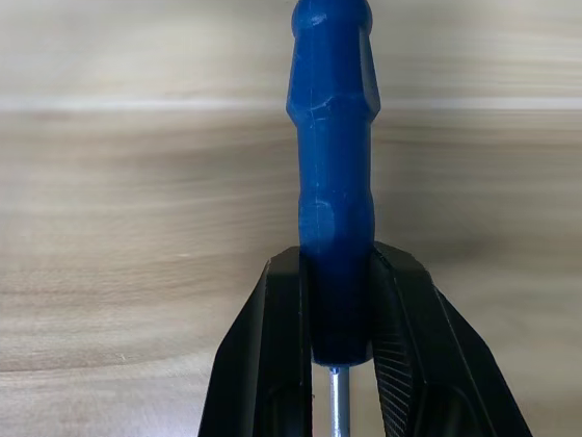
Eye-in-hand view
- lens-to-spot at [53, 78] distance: 13 cm
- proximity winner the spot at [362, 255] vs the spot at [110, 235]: the spot at [362, 255]
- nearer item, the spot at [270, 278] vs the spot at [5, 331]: the spot at [270, 278]
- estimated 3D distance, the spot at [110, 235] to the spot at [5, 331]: 4 cm
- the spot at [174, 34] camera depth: 14 cm
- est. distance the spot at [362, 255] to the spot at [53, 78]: 12 cm
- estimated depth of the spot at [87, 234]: 13 cm
